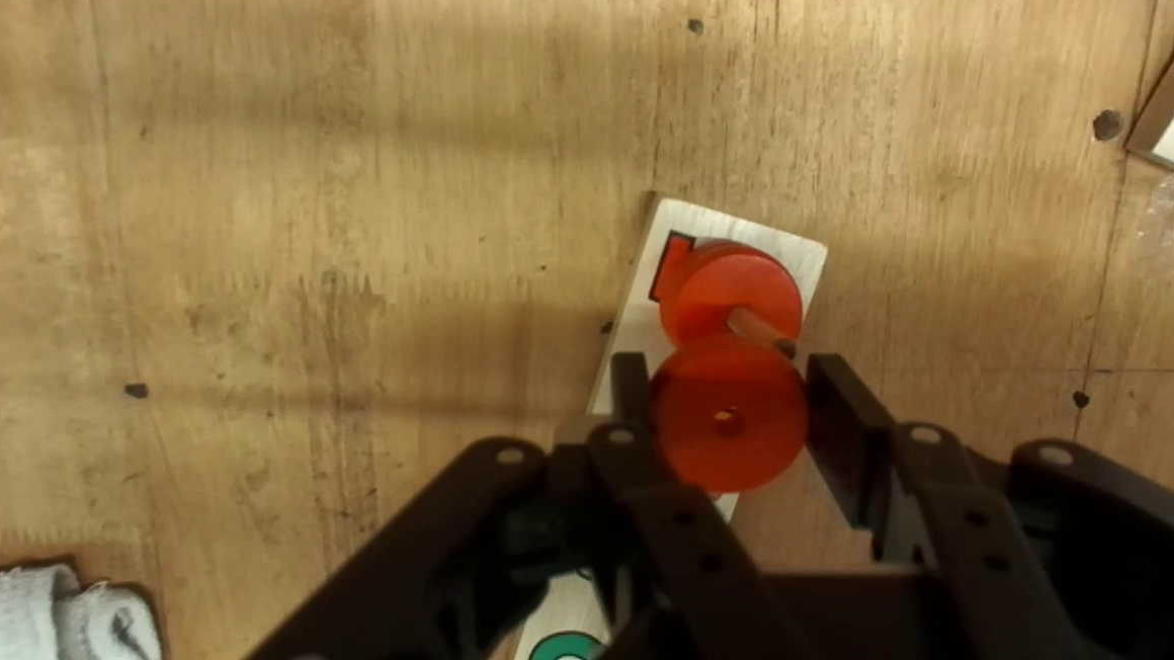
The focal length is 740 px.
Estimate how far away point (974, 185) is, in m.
0.231
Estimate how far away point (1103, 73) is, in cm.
22.6
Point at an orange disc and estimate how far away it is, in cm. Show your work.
Location: (729, 403)
Endpoints: (711, 336), (750, 489)
Apparent size = √((750 - 711)² + (489 - 336)²) = 158 px
Physical size ≈ 3.5 cm
Distance from the camera = focal length · physical size / apparent size = 740 · 3.5 / 158 = 16.4 cm
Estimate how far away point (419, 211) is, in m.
0.218
